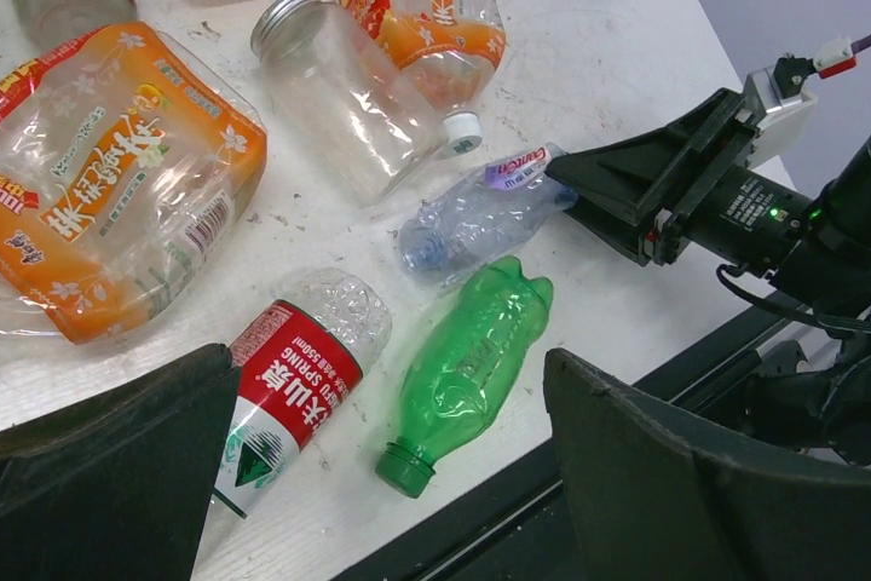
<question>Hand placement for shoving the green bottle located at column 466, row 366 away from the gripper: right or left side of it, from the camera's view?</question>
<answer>left</answer>
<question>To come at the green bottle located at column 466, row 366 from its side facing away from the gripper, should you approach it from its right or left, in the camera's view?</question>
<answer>right</answer>
